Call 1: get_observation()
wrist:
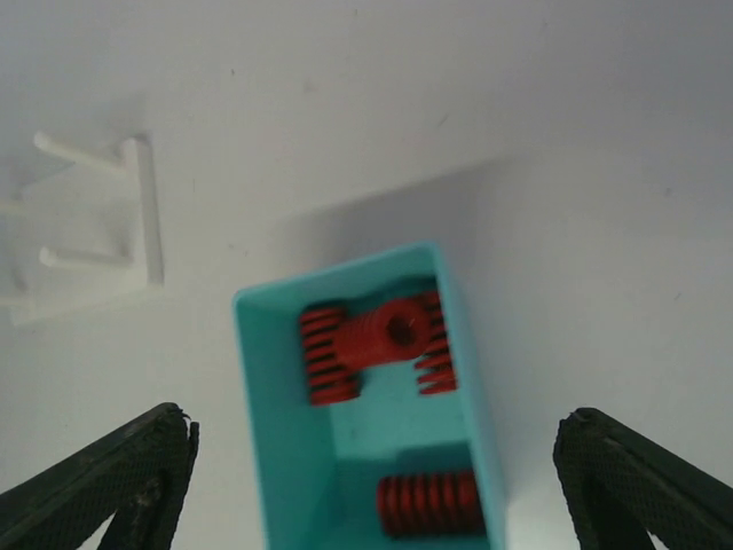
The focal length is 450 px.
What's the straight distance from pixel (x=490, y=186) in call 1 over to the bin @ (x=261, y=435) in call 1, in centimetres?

18.3 cm

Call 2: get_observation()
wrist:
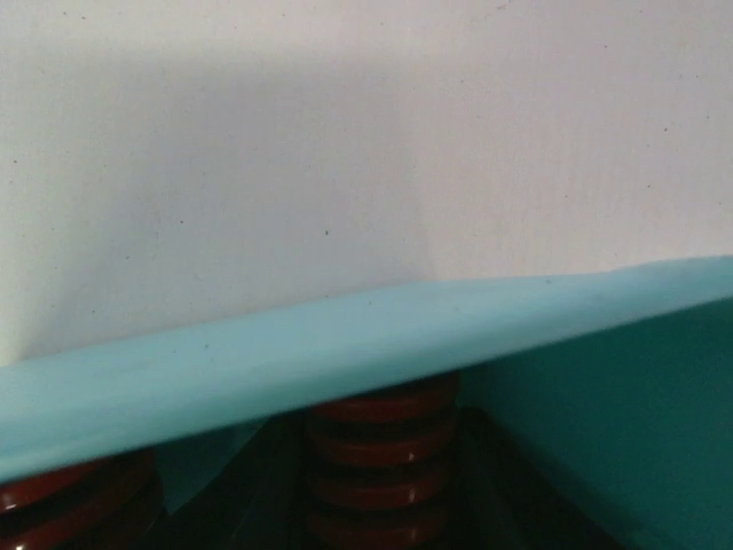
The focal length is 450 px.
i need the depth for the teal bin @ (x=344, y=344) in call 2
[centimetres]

9.9 cm

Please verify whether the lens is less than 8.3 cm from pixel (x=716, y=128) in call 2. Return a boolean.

False

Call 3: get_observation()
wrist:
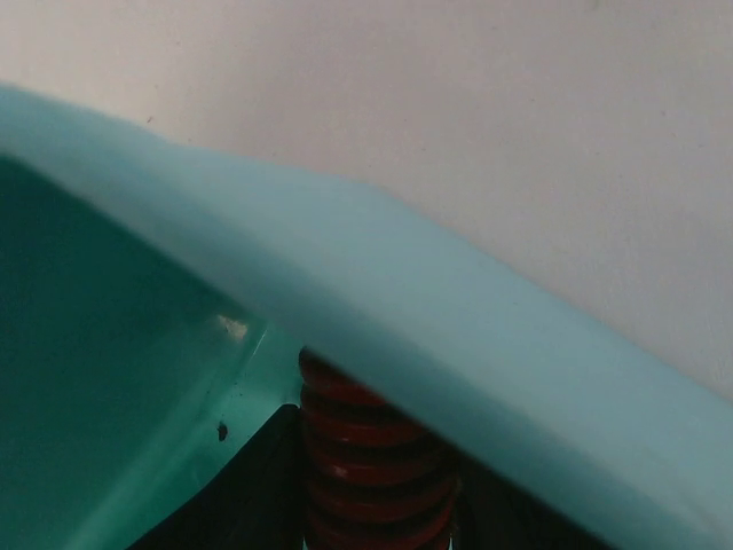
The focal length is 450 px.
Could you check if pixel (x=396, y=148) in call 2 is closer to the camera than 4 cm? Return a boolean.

False

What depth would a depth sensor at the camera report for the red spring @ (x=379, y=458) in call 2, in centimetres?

7.7 cm

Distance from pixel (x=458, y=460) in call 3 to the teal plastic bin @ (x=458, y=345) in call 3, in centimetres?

2.6 cm

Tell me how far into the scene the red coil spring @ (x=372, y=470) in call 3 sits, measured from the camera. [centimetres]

7.7 cm

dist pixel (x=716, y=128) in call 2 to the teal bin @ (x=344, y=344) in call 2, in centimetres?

11.7 cm

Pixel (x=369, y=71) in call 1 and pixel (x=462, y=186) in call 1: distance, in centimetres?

10.2 cm

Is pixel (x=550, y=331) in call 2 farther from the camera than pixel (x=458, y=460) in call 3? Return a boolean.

True

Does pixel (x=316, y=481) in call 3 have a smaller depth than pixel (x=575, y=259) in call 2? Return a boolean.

True

